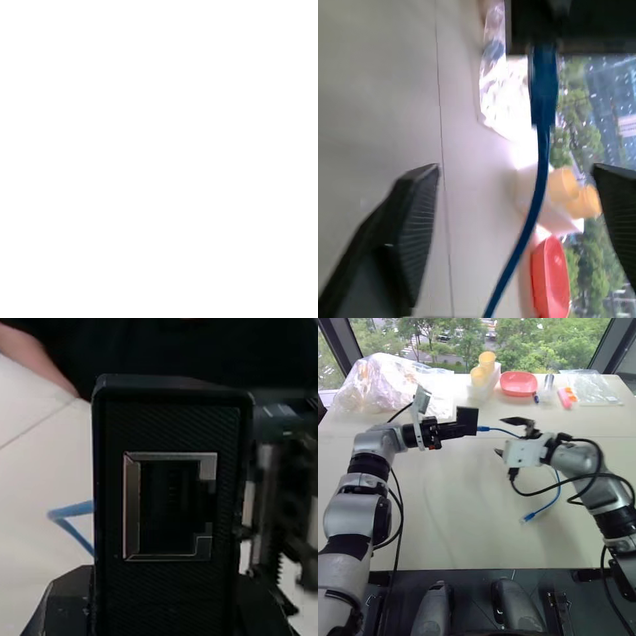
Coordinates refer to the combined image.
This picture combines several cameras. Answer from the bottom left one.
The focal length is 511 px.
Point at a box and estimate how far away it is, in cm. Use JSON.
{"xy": [171, 582], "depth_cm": 7.3}
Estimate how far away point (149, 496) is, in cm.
7.1
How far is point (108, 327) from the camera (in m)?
0.76
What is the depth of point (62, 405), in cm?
64.9
